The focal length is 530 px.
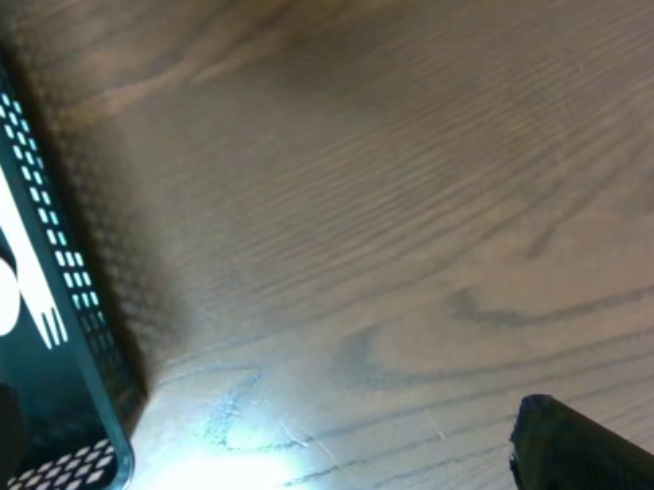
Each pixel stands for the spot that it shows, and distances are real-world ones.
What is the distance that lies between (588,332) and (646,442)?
0.238 ft

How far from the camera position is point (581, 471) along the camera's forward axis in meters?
0.082

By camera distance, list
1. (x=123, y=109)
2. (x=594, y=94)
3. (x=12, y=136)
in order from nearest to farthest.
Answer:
1. (x=12, y=136)
2. (x=123, y=109)
3. (x=594, y=94)

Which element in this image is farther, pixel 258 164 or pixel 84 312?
pixel 258 164

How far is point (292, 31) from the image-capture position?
324mm

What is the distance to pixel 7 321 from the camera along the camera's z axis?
0.297 meters

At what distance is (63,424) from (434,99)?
300 mm

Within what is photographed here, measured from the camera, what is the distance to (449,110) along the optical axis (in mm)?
330

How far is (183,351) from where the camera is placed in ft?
1.037

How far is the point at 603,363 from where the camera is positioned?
333 mm

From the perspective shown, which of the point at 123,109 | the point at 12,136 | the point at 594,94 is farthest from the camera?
the point at 594,94

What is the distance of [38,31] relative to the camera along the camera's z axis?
0.313 m

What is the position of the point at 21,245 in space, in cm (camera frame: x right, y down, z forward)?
(-18.6, 0.0, 30.0)

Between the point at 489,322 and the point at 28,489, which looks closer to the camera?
the point at 28,489

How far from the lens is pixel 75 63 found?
31.4 cm

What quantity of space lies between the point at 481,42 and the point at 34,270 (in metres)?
0.306

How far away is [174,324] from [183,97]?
5.56 inches

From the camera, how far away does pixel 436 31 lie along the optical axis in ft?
1.084

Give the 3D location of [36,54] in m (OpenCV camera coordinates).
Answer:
(-0.185, -0.122, 0.312)

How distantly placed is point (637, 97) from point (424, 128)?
128mm

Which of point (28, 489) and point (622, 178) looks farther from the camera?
point (622, 178)

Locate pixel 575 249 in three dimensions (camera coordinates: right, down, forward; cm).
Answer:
(14.7, 0.3, 33.4)

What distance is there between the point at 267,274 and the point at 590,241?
194 millimetres
